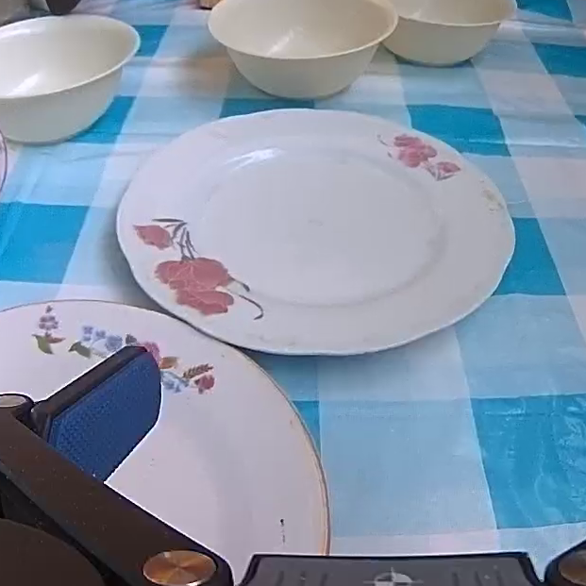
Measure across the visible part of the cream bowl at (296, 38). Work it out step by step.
Real span ≈ 10.3 cm
Edge pixels: (216, 38), (384, 38)
Span in the image = 384 - 216 = 168 px
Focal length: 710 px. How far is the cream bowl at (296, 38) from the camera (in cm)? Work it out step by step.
Distance = focal length * real span / span in the image = 710 * 10.3 / 168 = 43.5 cm
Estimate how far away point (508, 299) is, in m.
0.301
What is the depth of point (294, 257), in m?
0.300
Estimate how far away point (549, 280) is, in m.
0.315
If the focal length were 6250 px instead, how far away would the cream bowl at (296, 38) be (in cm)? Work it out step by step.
Distance = focal length * real span / span in the image = 6250 * 10.3 / 168 = 383.2 cm
